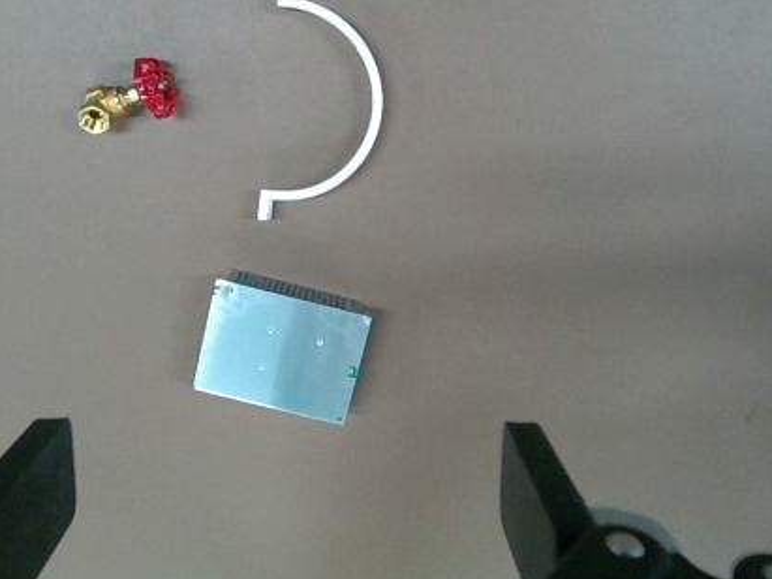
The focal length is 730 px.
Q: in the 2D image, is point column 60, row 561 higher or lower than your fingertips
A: In the 2D image, point column 60, row 561 appears lower than the fingertips.
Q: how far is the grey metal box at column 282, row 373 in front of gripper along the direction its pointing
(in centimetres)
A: About 42.6 cm along the axis.
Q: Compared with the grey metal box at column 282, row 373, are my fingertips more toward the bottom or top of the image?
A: The fingertips are closer to the bottom edge than the grey metal box at column 282, row 373.
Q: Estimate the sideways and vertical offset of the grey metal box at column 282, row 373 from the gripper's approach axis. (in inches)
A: Go 1.3 in to the left and 5.1 in down.
